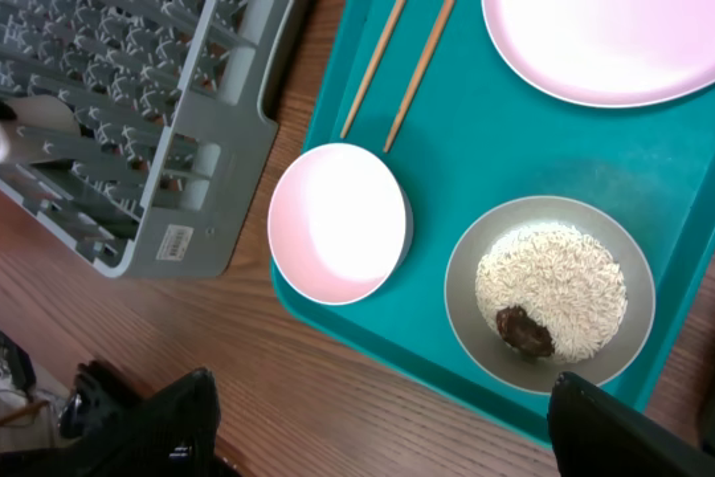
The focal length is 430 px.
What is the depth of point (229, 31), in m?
0.324
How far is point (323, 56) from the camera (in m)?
0.383
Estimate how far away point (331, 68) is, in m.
0.362
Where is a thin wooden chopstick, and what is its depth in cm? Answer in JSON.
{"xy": [419, 73], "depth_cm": 33.8}
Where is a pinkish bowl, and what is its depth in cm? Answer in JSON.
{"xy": [339, 213], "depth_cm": 35.9}
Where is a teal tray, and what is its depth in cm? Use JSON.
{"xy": [495, 145], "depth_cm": 31.5}
